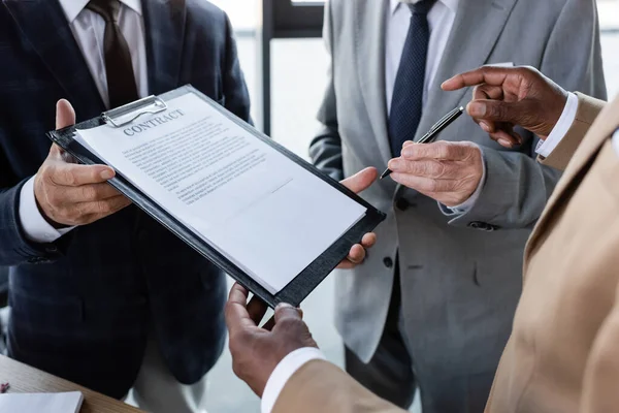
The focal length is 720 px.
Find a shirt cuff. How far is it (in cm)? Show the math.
Location: (475, 194)
Opposite edges: (460, 213), (483, 151)
Apparent span = sqrt((483 - 460)**2 + (213 - 151)**2) = 66 px
Real span ~ 8.7 cm
Depth = focal length * real span / apparent span = 720 * 8.7 / 66 = 94.9 cm
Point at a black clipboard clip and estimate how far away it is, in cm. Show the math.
Location: (133, 110)
Opposite edges: (103, 120), (165, 102)
Apparent span = sqrt((165 - 103)**2 + (120 - 102)**2) = 65 px
Real span ~ 7.7 cm
Depth = focal length * real span / apparent span = 720 * 7.7 / 65 = 85.3 cm
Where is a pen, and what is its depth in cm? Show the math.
Location: (434, 131)
Opposite edges: (381, 178), (463, 107)
Apparent span = sqrt((463 - 381)**2 + (178 - 107)**2) = 108 px
Real span ~ 13.7 cm
Depth = focal length * real span / apparent span = 720 * 13.7 / 108 = 91.3 cm
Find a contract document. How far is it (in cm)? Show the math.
Location: (229, 188)
Opposite edges: (78, 128), (332, 244)
Apparent span = sqrt((332 - 78)**2 + (244 - 128)**2) = 279 px
Real span ~ 32.2 cm
Depth = focal length * real span / apparent span = 720 * 32.2 / 279 = 83.1 cm
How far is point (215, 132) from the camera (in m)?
0.899
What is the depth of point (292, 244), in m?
0.810
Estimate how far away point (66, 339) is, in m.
1.034
